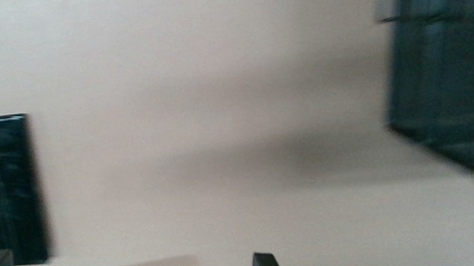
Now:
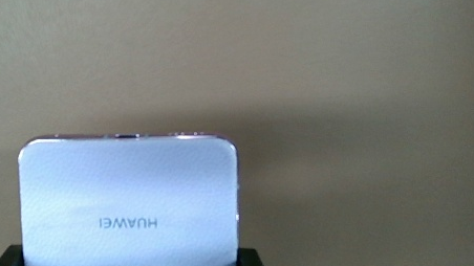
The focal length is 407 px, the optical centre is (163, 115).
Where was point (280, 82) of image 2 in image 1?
[179, 69]
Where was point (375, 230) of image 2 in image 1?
[251, 152]
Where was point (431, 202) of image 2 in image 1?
[284, 132]
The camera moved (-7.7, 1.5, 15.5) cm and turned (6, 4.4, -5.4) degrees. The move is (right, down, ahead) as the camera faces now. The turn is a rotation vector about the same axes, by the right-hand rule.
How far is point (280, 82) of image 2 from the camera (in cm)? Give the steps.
Same point in image 1: (179, 69)
Lens distortion: small
With the camera's turn undone = (179, 69) rotated by (-6, -4.4, 5.4) degrees = (150, 112)
Disparity in x = 150 - 280 = -130 px
Pixels from centre = 150 - 163 = -13 px
Depth = (focal length × move right - pixels from centre × move ahead) / disparity = (407 × (-7.7) - (-13) × 15.5) / (-130) = (-3133.9 - (-201.5)) / (-130) = -2932.4 / (-130) = 22.6 cm
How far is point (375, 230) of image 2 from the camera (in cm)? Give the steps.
Same point in image 1: (251, 152)
Lens distortion: small
With the camera's turn undone = (251, 152) rotated by (-6, -4.4, 5.4) degrees = (214, 201)
Disparity in x = 214 - 375 = -161 px
Pixels from centre = 214 - 163 = 51 px
Depth = (focal length × move right - pixels from centre × move ahead) / disparity = (407 × (-7.7) - 51 × 15.5) / (-161) = (-3133.9 - 790.5) / (-161) = -3924.4 / (-161) = 24.4 cm
